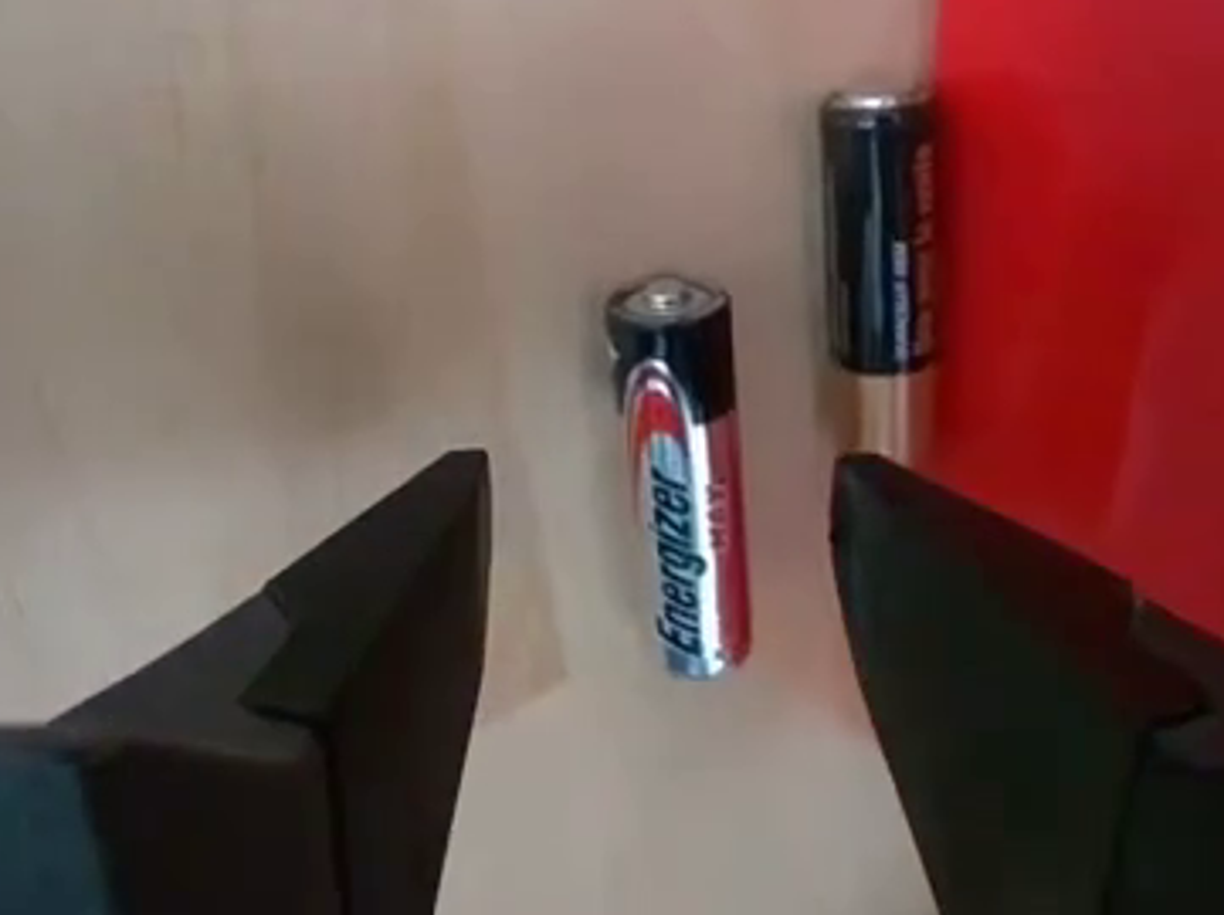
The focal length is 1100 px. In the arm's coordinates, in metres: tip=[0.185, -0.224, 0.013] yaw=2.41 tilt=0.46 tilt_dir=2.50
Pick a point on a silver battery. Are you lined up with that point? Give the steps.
Silver battery: pixel (679, 523)
Spot straight below the gripper: (526, 386)
Offset right in the image ≈ 0.013 m
Offset up in the image ≈ -0.014 m
Image right, in the arm's axes = (cos(yaw), sin(yaw)) = (cos(2.41), sin(2.41)) = (-0.744, 0.668)
Image up, in the arm's axes = (-sin(yaw), cos(yaw)) = (-0.668, -0.744)
Move = offset right × image right + offset up × image up = 0.013 × (-0.744, 0.668) + (-0.014) × (-0.668, -0.744) = (0.000, 0.019) m
Goal = tip + move = (0.185, -0.224) + (0.000, 0.019) = (0.185, -0.205) m
Length of the move = √(0.000² + 0.019²) = 0.019 m
Lined up (within 0.02 m)? 0.019 < 0.02, so yes
